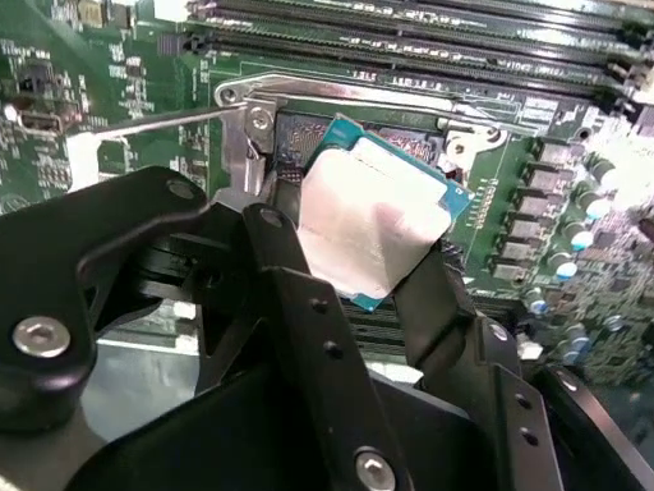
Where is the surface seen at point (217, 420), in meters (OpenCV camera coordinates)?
(-0.014, 0.023, 0.066)

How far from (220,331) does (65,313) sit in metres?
0.045

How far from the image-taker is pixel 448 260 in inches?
5.76

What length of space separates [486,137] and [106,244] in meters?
0.141

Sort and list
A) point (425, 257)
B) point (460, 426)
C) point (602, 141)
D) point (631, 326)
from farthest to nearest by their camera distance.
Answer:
1. point (631, 326)
2. point (602, 141)
3. point (425, 257)
4. point (460, 426)

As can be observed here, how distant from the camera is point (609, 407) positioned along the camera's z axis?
243 millimetres

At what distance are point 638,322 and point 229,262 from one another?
205 mm

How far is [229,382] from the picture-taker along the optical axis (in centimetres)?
7.3

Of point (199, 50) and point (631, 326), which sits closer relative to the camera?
point (199, 50)

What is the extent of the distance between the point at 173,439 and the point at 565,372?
9.1cm

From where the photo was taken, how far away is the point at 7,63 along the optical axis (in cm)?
17.2

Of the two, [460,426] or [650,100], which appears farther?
[650,100]

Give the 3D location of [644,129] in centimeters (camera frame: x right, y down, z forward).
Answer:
(11.1, -4.0, 17.8)

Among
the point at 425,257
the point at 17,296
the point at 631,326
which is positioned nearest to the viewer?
the point at 17,296

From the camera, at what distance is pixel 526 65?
16.7cm

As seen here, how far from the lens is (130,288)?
100mm

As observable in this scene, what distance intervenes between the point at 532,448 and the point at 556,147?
126 mm

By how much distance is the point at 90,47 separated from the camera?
16.9 cm

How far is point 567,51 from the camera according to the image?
0.163 metres

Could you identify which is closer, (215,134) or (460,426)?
(460,426)

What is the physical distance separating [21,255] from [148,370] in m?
0.168

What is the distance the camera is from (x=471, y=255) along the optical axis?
0.688 ft

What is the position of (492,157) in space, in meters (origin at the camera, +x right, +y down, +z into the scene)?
(0.060, -0.032, 0.186)
